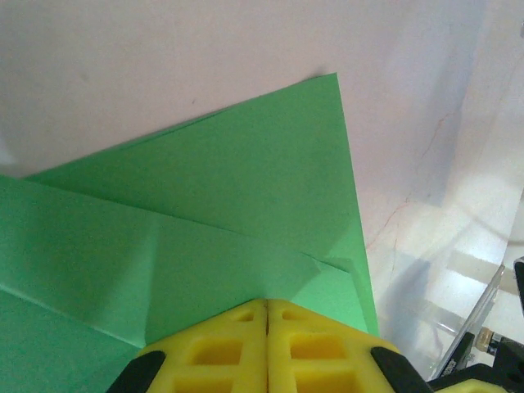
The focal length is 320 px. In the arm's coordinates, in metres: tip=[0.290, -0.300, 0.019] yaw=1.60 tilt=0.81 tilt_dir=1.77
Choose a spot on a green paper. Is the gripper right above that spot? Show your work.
Green paper: pixel (259, 168)
Where the gripper would land: (263, 313)
Offset right in the picture ~ -0.002 m
Offset up in the picture ~ 0.044 m
Picture right, in the arm's axes = (cos(yaw), sin(yaw)) = (cos(1.60), sin(1.60)) = (-0.029, 1.000)
Picture up, in the arm's axes = (-sin(yaw), cos(yaw)) = (-1.000, -0.029)
Move = offset right * picture right + offset up * picture up = -0.002 * (-0.029, 1.000) + 0.044 * (-1.000, -0.029) = (-0.044, -0.003) m
Target = tip + move = (0.290, -0.300) + (-0.044, -0.003) = (0.246, -0.303) m
Distance to move = sqrt((-0.044)**2 + (-0.003)**2) = 0.044 m
Lined up (within 0.02 m)? 0.044 >= 0.02, so no
